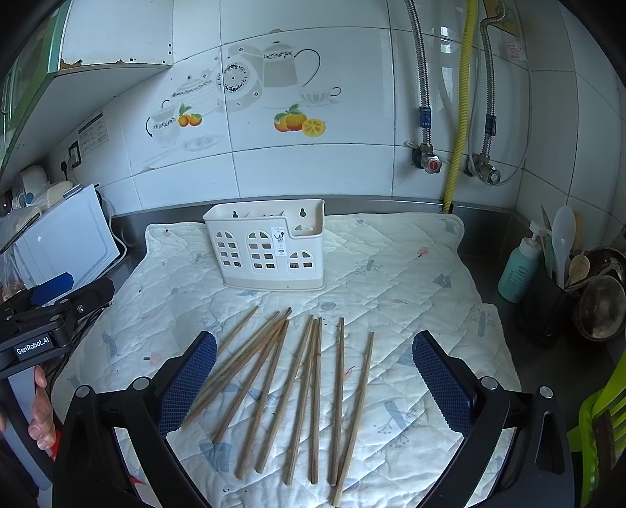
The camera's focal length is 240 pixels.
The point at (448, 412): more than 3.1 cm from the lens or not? Yes.
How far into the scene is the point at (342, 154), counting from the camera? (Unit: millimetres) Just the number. 431
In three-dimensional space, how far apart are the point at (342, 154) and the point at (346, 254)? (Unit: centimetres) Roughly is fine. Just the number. 21
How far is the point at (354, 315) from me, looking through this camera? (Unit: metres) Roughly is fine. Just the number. 0.36
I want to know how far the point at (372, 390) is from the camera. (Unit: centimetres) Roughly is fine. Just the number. 26
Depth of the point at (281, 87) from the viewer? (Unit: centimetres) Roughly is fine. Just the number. 36
